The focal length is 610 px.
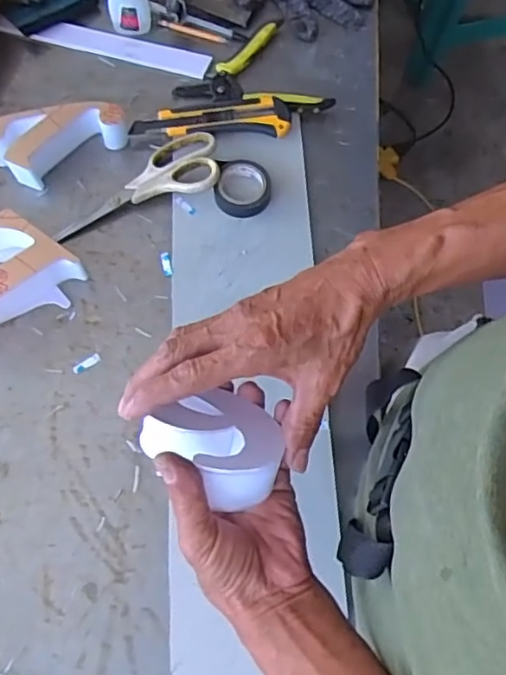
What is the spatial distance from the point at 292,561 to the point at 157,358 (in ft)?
0.505

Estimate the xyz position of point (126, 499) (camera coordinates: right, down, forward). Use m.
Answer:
(-0.106, 0.136, 0.522)

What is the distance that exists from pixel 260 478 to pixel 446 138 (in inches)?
54.71

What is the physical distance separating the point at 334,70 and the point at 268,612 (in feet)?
1.853

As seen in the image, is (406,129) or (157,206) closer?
(157,206)

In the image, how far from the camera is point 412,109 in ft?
5.145

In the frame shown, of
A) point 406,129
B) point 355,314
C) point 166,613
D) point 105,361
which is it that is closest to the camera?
point 355,314

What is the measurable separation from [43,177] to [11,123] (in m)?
0.060

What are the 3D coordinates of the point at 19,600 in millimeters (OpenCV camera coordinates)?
(-183, 205, 494)

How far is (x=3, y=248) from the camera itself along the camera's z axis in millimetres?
587

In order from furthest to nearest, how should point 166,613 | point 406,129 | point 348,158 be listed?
1. point 406,129
2. point 348,158
3. point 166,613

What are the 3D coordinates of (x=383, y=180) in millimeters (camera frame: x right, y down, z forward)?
(323, -389, 1469)

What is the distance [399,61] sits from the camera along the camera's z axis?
167.5 centimetres

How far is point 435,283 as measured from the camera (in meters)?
0.377

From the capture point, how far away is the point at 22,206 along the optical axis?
61.0 centimetres

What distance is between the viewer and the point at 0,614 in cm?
49.1

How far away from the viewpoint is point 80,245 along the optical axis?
59.7 centimetres

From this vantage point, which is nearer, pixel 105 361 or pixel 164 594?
pixel 164 594

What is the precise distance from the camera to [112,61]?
66.8 cm

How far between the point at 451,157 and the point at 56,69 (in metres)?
1.118

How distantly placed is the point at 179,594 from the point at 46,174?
0.416 metres

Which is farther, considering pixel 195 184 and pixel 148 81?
pixel 148 81

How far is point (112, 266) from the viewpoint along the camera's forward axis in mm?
589
